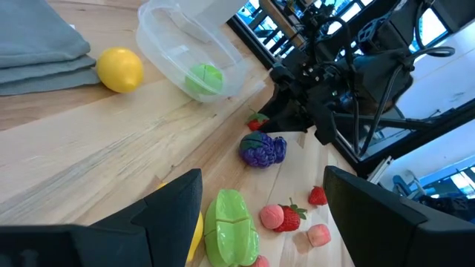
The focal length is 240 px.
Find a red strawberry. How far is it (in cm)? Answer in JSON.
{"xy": [294, 213], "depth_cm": 31.0}
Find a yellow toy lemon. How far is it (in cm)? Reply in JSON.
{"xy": [119, 67], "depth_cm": 23.0}
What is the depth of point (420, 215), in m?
0.061
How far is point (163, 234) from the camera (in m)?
0.068
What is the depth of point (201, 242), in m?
0.223
